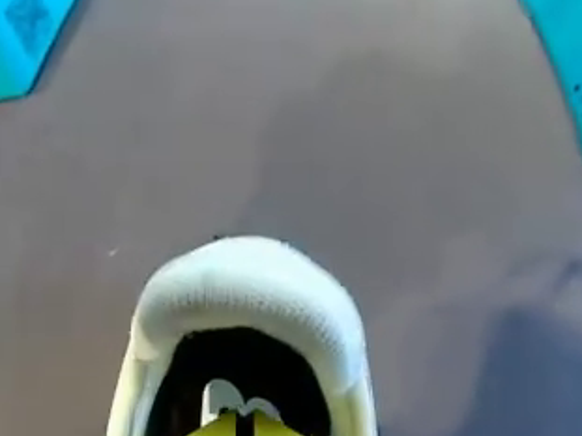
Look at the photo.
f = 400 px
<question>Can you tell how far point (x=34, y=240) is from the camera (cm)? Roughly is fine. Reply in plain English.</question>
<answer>Looking through the camera, point (x=34, y=240) is about 18 cm away.</answer>
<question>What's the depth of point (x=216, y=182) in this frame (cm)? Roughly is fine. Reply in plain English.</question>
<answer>The depth of point (x=216, y=182) is 20 cm.</answer>
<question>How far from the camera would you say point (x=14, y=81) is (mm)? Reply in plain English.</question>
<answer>In camera coordinates, point (x=14, y=81) has a depth of 192 mm.</answer>
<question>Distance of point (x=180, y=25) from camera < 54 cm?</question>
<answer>yes</answer>
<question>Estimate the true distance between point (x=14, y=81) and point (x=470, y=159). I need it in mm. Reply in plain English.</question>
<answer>A straight line from point (x=14, y=81) to point (x=470, y=159) would be 289 mm long.</answer>
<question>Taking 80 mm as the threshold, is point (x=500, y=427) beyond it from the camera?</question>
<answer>yes</answer>
